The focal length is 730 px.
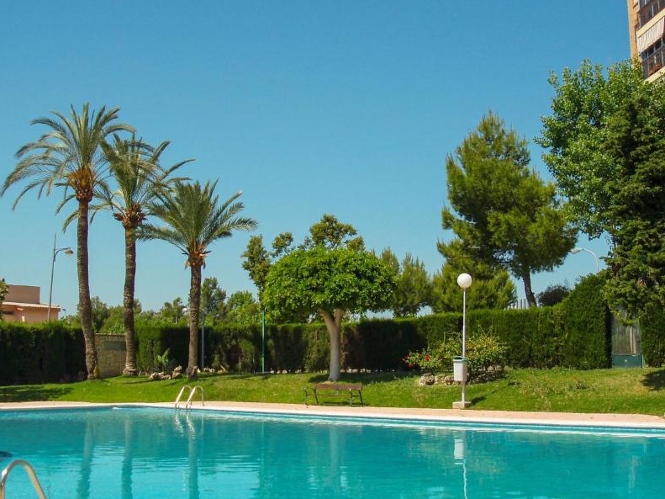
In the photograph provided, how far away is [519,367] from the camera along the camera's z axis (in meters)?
27.0

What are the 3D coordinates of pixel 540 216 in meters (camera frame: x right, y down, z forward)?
(10.29, -1.61, 36.36)

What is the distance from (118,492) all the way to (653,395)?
1534 cm

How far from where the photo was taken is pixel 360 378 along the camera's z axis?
28880mm

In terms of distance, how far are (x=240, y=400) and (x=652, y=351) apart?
47.2ft

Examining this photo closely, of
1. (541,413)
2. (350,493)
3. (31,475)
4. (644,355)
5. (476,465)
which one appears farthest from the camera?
(644,355)

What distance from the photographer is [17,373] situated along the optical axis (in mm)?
33100

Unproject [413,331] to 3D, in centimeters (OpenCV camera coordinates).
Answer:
(338, 342, 3041)

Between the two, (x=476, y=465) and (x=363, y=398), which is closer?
(x=476, y=465)

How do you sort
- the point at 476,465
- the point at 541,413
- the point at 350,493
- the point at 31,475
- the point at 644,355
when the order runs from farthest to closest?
the point at 644,355
the point at 541,413
the point at 476,465
the point at 350,493
the point at 31,475

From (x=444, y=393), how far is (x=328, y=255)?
759cm

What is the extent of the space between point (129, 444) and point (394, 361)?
1717 centimetres

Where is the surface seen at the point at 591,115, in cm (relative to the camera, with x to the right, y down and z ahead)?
(1026, -529, 2928)

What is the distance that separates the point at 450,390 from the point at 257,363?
562 inches

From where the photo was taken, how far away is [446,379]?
2495cm

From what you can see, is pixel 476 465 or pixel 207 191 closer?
pixel 476 465

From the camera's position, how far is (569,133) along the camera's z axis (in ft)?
97.3

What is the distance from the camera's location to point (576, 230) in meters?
35.2

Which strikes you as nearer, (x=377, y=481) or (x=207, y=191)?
(x=377, y=481)

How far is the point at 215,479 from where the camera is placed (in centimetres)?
1127

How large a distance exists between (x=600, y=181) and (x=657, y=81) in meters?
6.03

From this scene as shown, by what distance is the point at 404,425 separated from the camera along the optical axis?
18896mm

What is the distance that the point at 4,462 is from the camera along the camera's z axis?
43.2 ft
